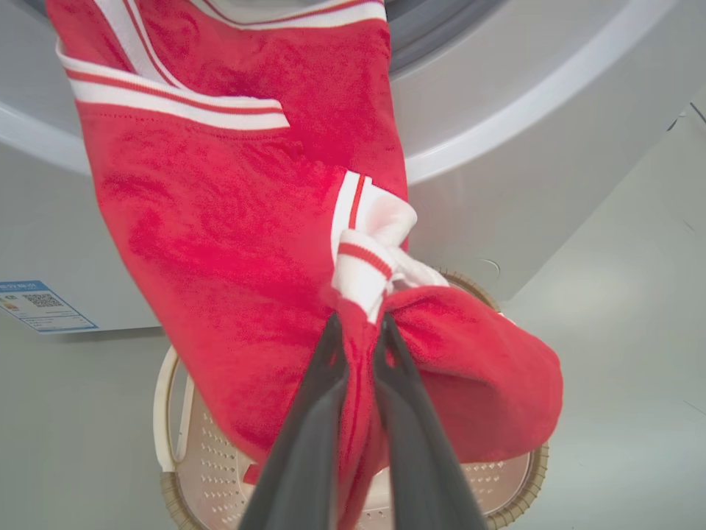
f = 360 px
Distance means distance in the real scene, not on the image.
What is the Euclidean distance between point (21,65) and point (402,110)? ~22.2 cm
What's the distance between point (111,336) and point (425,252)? ~35.1 cm
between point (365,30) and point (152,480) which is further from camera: Point (152,480)
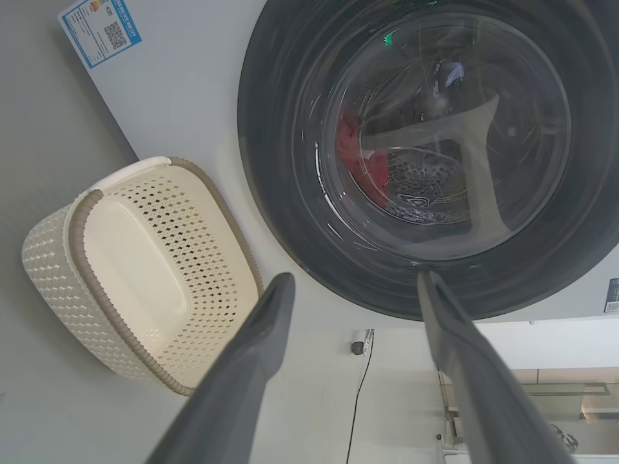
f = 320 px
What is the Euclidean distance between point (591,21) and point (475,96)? ~12.7 cm
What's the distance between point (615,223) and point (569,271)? ~7.7 cm
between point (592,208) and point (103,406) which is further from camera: Point (103,406)
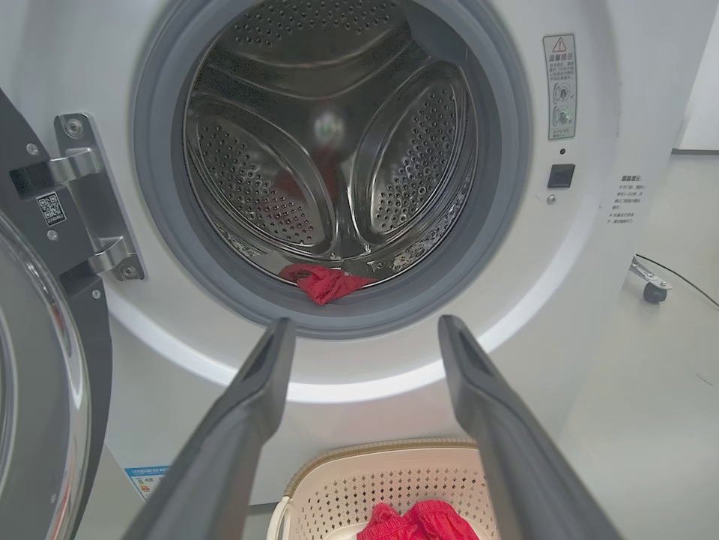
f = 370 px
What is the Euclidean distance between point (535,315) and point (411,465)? ~24.8 cm
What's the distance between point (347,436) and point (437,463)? ~11.9 cm
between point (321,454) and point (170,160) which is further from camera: Point (321,454)
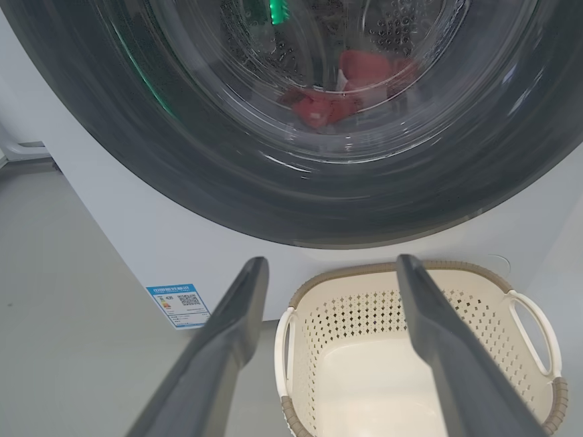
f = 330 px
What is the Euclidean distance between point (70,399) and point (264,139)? ~39.6 cm
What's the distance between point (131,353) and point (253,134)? ~34.7 cm
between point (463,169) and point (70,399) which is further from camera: Point (70,399)
